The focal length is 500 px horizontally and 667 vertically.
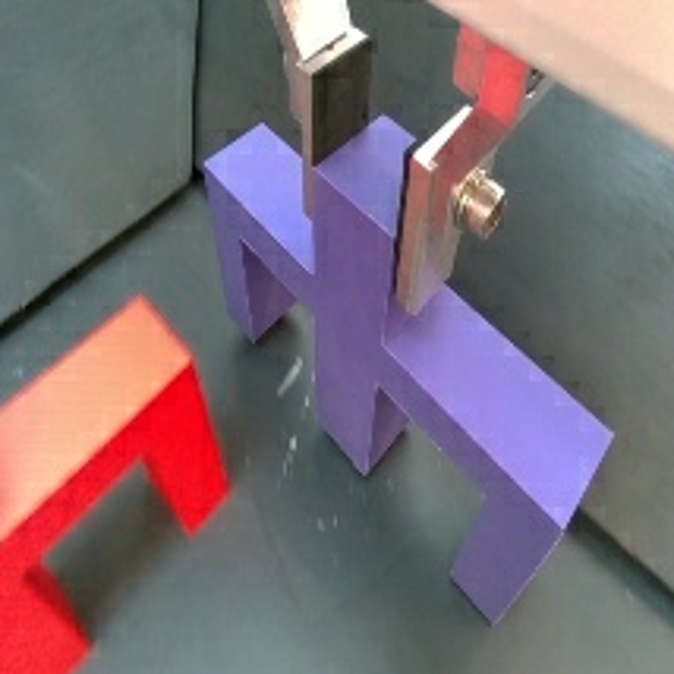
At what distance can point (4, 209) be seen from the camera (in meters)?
0.246

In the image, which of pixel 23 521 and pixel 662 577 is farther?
pixel 662 577

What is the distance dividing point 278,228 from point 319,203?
0.036 meters

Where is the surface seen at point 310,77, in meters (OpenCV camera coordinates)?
(-0.007, -0.050, 0.126)

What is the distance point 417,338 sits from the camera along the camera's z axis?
0.507 feet

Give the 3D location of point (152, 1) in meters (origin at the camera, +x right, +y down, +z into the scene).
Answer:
(-0.109, -0.149, 0.291)

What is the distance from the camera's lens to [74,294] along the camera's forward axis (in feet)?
0.868

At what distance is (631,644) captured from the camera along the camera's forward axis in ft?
0.581

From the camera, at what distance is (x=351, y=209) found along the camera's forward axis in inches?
5.30

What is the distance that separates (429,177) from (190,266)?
0.639 ft

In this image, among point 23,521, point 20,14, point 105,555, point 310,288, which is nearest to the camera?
point 23,521

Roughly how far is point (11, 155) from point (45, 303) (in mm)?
58

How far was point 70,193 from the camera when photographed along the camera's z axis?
0.865 feet

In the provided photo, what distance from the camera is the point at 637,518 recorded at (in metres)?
0.183

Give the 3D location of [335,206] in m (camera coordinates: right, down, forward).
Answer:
(0.000, -0.028, 0.140)

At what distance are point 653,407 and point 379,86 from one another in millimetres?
161

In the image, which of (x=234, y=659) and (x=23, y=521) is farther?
(x=234, y=659)

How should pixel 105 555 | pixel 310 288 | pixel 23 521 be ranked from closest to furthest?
pixel 23 521 → pixel 310 288 → pixel 105 555

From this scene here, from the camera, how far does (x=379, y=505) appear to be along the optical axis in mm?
204

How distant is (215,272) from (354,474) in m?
0.119

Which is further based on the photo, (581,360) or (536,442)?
(581,360)

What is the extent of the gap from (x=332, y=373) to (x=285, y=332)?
0.226ft

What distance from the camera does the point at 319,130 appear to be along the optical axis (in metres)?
0.137
